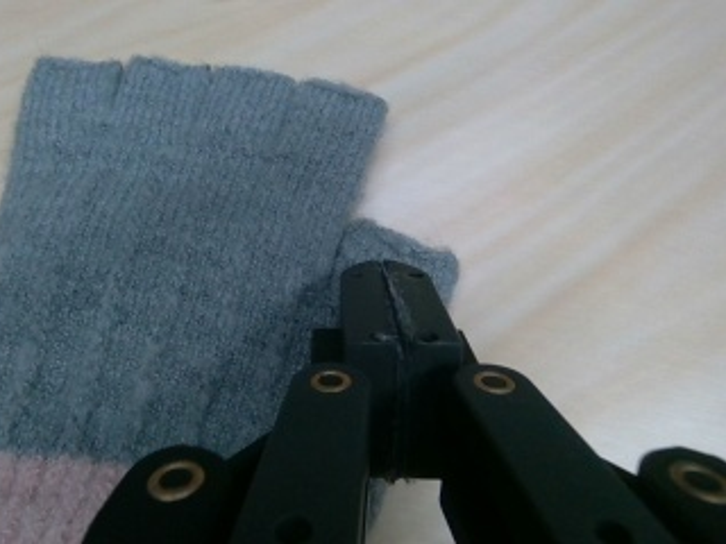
- how far between the grey knitted fingerless glove at (164, 227) and the spot at (450, 393)
(in centimetres) Number only.
= 6.7
- The spot at (450, 393) and the grey knitted fingerless glove at (164, 227): how much farther off is the second one, in centimetres? Number only.
= 2.7
- Say the depth of the spot at (507, 32). (in centimetres) Number only.
= 15.4
- how far past the spot at (157, 164) is the spot at (681, 119), depth-wise
(in centimetres) Number only.
= 3.7
- How far is the spot at (645, 275) from where the picture was taken, in centimetres? Number only.
= 12.9
- Q: distance between the spot at (507, 32) and the spot at (157, 164), in centimetres? Number only.
= 11.2
- Estimate the distance from the camera to the spot at (423, 148). (in centimetres) Number only.
= 13.6
